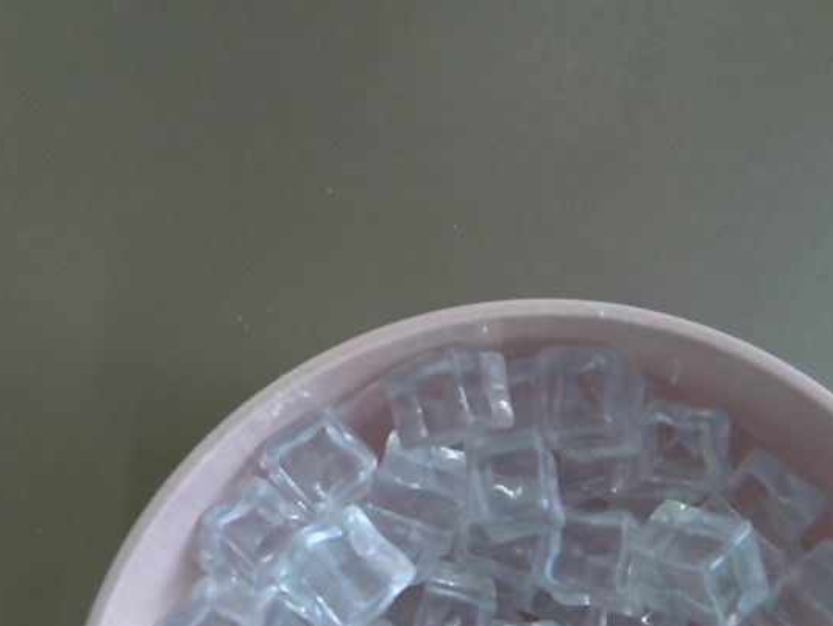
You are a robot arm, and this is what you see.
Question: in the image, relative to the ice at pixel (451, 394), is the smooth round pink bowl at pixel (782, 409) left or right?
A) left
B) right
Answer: B)

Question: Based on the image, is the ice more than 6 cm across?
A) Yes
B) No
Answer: B)

